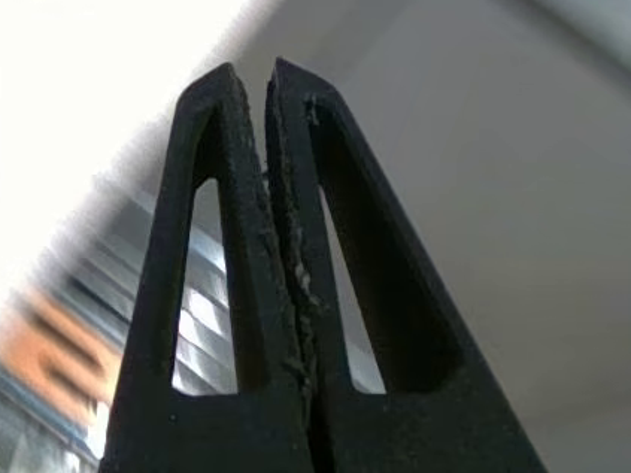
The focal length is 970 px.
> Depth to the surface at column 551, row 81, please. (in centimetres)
About 48.2 cm.
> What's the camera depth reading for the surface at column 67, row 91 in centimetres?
It's roughly 28.4 cm from the lens.
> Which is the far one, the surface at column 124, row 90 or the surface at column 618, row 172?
It's the surface at column 618, row 172.
